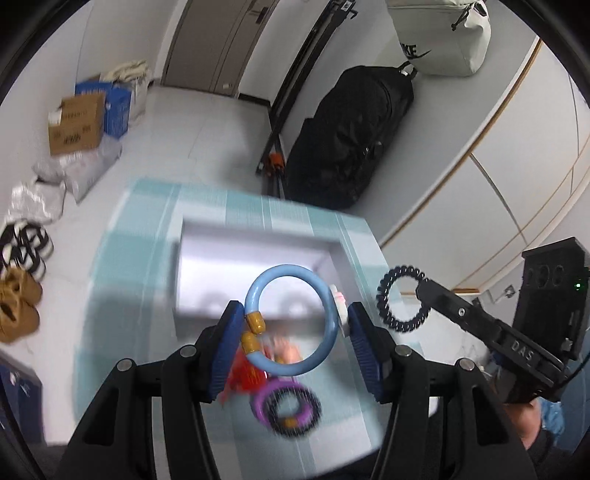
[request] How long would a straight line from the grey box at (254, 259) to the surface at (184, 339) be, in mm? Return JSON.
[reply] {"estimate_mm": 122}
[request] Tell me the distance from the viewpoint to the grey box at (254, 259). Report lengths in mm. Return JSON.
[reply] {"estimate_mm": 263}
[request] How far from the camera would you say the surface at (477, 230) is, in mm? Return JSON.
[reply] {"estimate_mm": 561}
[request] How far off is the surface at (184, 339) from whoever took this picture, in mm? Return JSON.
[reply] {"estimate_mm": 181}
